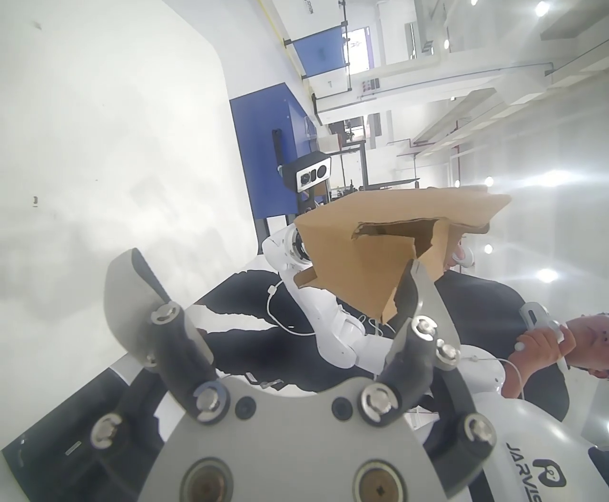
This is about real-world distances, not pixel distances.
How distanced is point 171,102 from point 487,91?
6971 mm

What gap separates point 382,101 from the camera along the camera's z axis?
16.879 feet

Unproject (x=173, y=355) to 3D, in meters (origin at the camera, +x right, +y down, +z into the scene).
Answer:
(-0.037, 0.032, 0.067)

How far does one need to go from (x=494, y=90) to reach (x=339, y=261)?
23.338 ft

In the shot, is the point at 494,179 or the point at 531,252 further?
the point at 494,179

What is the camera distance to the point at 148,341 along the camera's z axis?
0.081 m

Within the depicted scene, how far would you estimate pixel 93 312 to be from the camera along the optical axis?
26.6 cm

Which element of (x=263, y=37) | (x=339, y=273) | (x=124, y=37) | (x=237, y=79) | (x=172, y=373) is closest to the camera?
(x=172, y=373)

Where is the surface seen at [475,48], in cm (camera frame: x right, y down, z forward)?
(369.6, -416.3, 422.9)

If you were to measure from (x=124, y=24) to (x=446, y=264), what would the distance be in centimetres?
56.7

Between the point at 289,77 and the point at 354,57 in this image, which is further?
the point at 354,57

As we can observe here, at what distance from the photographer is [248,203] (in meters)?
0.705

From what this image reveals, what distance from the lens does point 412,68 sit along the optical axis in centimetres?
465.3

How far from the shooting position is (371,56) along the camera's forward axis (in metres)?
5.122

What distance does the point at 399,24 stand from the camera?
474.6 cm

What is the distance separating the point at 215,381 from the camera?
2.42 inches

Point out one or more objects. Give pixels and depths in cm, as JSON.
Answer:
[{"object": "carton", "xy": [381, 238], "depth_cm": 13.9}]

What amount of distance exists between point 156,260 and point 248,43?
10.484 feet
